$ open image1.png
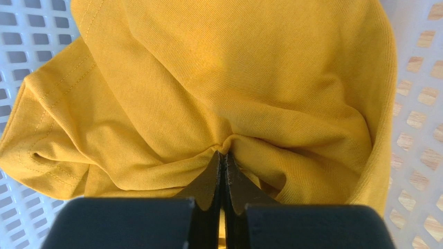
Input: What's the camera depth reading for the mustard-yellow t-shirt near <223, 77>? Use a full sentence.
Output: The depth at the mustard-yellow t-shirt near <223, 77> is 11.7 cm.
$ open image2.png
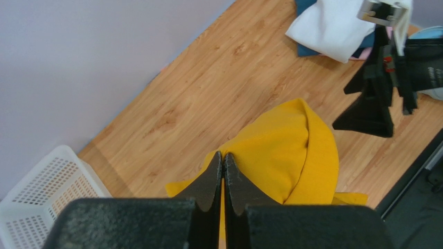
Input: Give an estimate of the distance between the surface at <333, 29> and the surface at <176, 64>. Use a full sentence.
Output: Measured point to point, the surface at <333, 29> and the surface at <176, 64> are 47.2 cm apart.
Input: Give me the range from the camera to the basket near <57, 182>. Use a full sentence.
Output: The basket near <57, 182> lies at roughly 65.9 cm from the camera.
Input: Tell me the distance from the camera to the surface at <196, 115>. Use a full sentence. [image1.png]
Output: Seen from the camera, the surface at <196, 115> lies at a depth of 12.8 cm.
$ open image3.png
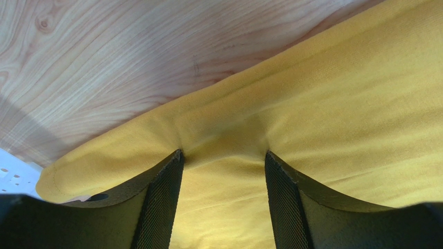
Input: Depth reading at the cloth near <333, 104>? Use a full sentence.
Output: In this image, the depth of the cloth near <333, 104> is roughly 11.5 cm.
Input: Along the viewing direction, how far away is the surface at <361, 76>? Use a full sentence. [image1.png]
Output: The image puts the surface at <361, 76> at a depth of 11.3 cm.
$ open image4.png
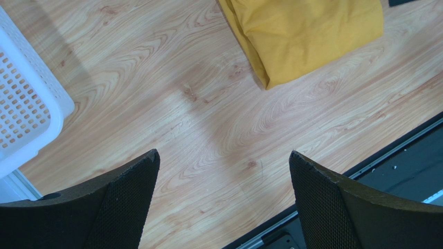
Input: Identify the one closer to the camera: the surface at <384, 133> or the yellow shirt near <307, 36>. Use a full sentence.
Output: Of the surface at <384, 133> and the yellow shirt near <307, 36>, the lower depth value goes to the yellow shirt near <307, 36>.
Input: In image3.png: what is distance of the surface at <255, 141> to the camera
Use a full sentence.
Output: The surface at <255, 141> has a depth from the camera of 13.3 cm.
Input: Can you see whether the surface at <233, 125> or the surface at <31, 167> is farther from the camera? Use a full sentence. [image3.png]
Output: Given the surface at <233, 125> and the surface at <31, 167>, the farther one from the lens is the surface at <31, 167>.
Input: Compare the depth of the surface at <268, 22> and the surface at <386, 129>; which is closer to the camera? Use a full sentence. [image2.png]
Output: Of the surface at <268, 22> and the surface at <386, 129>, the lower depth value goes to the surface at <386, 129>.
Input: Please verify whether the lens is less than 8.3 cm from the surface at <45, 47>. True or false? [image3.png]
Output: false
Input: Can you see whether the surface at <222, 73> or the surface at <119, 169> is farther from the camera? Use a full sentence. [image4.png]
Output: Comparing how far the surface at <222, 73> and the surface at <119, 169> are from the camera, the farther is the surface at <222, 73>.
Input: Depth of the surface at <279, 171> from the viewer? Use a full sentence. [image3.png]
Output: From the look of it, the surface at <279, 171> is 10.7 cm from the camera.
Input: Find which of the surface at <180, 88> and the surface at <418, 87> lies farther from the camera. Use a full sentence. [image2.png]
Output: Comparing the surface at <180, 88> with the surface at <418, 87>, the object at greater depth is the surface at <180, 88>.
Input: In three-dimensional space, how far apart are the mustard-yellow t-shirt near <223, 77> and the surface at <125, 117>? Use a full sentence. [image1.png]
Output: As the crow flies, the mustard-yellow t-shirt near <223, 77> to the surface at <125, 117> is 7.4 cm.
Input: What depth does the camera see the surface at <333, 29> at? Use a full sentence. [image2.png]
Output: From the lens, the surface at <333, 29> is about 57.1 cm away.
